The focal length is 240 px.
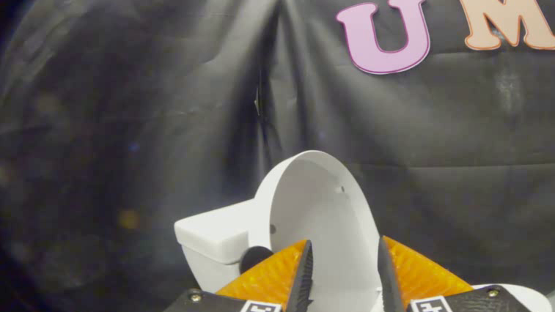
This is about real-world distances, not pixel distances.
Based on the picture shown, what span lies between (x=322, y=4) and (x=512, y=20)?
72.0 centimetres

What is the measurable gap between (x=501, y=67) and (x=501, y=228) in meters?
0.56

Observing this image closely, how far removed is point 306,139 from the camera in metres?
0.82

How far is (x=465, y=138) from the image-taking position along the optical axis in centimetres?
51.9

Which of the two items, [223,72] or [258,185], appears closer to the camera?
[223,72]

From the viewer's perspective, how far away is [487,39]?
416 mm

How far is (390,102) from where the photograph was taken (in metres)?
0.66

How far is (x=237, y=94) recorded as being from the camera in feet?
2.16

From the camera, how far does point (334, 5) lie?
743 millimetres

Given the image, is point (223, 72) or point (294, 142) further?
point (294, 142)

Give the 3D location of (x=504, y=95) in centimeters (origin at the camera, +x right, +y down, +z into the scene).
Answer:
(61.1, -19.9, 42.4)

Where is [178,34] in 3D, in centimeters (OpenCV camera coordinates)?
(-31.4, -38.2, 56.5)

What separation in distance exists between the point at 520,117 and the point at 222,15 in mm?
977

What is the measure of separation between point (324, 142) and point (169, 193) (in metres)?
0.54

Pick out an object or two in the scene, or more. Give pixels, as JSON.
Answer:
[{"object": "lid", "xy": [318, 221]}, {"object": "white toilet tank", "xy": [208, 238]}]

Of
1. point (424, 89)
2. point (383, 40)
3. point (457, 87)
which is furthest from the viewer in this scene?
point (383, 40)

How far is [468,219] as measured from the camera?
1.703ft

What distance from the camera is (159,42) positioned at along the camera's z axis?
1.766 ft
